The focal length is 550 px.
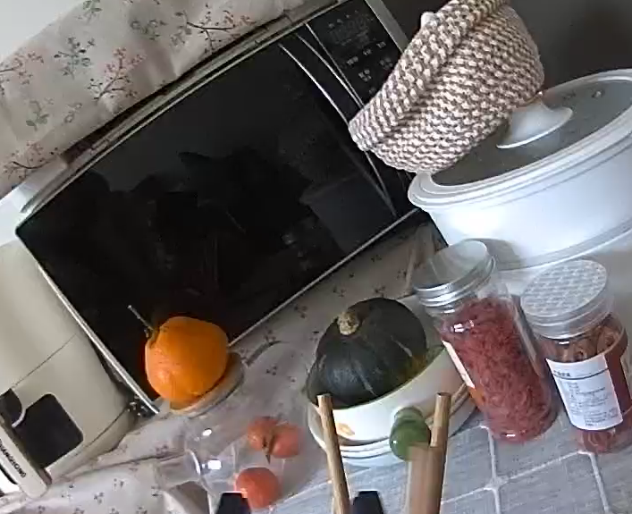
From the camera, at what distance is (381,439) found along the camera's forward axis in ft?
1.36

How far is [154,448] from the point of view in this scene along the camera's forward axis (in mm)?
582

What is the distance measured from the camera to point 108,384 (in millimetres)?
643

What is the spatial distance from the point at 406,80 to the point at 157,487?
1.588 ft

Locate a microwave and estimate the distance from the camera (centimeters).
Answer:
(227,223), 56.4 centimeters

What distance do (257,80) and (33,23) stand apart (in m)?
0.50

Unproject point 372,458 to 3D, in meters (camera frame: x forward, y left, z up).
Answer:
(0.421, -0.046, -0.161)

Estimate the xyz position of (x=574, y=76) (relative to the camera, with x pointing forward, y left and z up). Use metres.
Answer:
(0.599, -0.310, 0.233)

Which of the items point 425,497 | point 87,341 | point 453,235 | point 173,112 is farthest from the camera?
point 87,341

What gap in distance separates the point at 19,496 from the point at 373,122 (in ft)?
1.97

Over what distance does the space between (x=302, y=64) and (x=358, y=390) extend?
0.34 m

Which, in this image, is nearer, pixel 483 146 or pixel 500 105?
pixel 500 105

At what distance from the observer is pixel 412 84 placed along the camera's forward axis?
36.9 cm

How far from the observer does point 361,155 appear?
1.941 ft

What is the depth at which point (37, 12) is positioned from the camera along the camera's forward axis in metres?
0.76

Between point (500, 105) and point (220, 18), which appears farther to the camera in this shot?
point (220, 18)

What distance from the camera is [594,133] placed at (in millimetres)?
317

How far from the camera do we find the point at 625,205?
0.32 m

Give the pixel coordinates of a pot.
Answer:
(585, 214)
